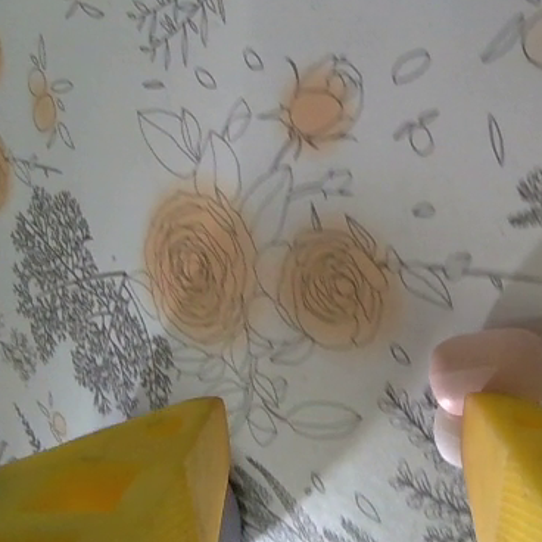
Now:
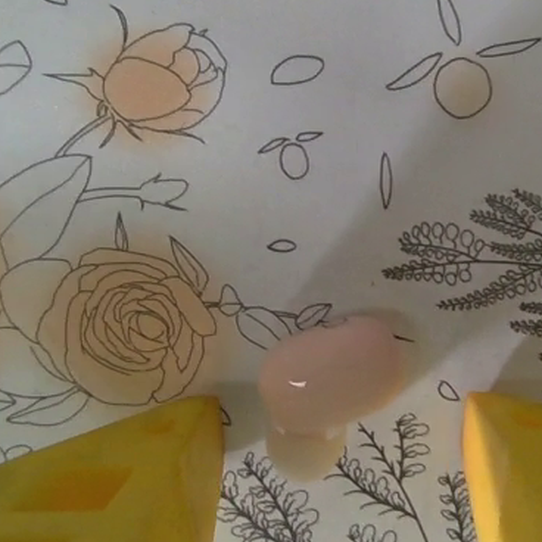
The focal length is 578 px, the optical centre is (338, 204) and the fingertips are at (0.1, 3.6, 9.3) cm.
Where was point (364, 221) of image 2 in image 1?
[485, 178]
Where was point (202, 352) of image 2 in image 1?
[380, 303]
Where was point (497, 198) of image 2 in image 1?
out of view
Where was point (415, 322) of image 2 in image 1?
out of view
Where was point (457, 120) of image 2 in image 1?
out of view
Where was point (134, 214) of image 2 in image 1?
[321, 202]
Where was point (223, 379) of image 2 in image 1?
[397, 324]
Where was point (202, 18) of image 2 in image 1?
[340, 49]
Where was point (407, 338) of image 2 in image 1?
out of view
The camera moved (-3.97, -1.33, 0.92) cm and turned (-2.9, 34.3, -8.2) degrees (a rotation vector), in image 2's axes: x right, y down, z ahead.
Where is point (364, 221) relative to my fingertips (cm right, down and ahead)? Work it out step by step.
In image 1: (485, 178)
Lens distortion: small
Without the rotation = (485, 178) rotated by (2.9, -34.3, 8.2) degrees = (133, 143)
Shift in x = 133 - 364 = -231 px
Pixels from centre = 133 - 338 = -205 px
Depth = (focal length * move right - pixels from centre * move ahead) / shift = (578 * (-3.97) - (-205) * 0.92) / (-231) = (-2294.66 - (-188.6)) / (-231) = -2106.06 / (-231) = 9.1 cm
Right of the camera = (x - centre x) * depth / focal length = (364 - 338) * 9.1 / 578 = 0.4 cm
Down from the camera = (y - centre y) * depth / focal length = (221 - 204) * 9.1 / 578 = 0.3 cm
From the fingertips = (right, down, depth) - fingertips = (0.4, 0.3, 9.1) - (0.1, 3.6, 9.3) = (0.3, -3.3, -0.2) cm
Would the fingertips close on that exact spot? no
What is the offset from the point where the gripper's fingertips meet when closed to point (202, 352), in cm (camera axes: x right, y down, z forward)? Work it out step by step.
In image 1: (380, 303)
Lens distortion: small
Without the rotation = (380, 303) rotated by (2.9, -34.3, 8.2) degrees = (-11, 263)
Shift in x = -11 - 202 = -213 px
Pixels from centre = -11 - 338 = -349 px
Depth = (focal length * move right - pixels from centre * move ahead) / shift = (578 * (-3.97) - (-349) * 0.92) / (-213) = (-2294.66 - (-321.08)) / (-213) = -1973.58 / (-213) = 9.3 cm
Right of the camera = (x - centre x) * depth / focal length = (202 - 338) * 9.3 / 578 = -2.2 cm
Down from the camera = (y - centre y) * depth / focal length = (352 - 204) * 9.3 / 578 = 2.4 cm
From the fingertips = (right, down, depth) - fingertips = (-2.2, 2.4, 9.3) - (0.1, 3.6, 9.3) = (-2.3, -1.2, 0.0) cm
Would the fingertips close on that exact spot? maybe
